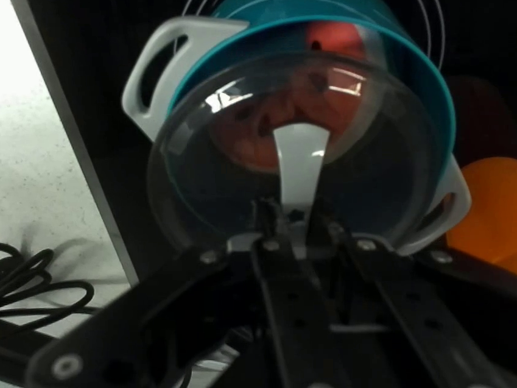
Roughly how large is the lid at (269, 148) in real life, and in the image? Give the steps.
Actual size ~ 10.5 cm
Edges: (152, 150), (440, 147)
Apparent size = sqrt((440 - 152)**2 + (150 - 147)**2) = 288 px
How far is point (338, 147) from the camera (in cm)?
15.6
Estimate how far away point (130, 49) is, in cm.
24.8
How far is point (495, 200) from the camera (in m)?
0.235
